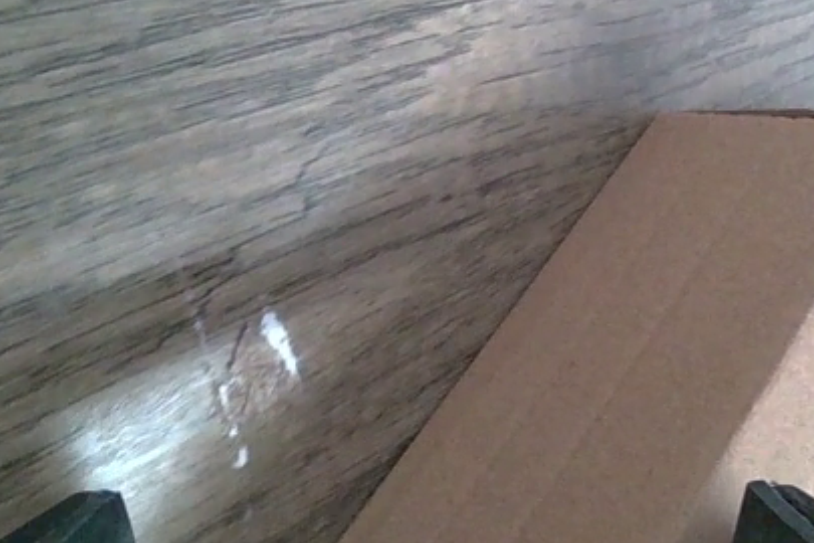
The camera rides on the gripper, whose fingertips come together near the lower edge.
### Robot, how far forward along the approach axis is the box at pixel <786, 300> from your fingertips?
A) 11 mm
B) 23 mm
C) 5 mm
B

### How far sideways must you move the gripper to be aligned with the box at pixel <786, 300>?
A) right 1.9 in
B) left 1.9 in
A

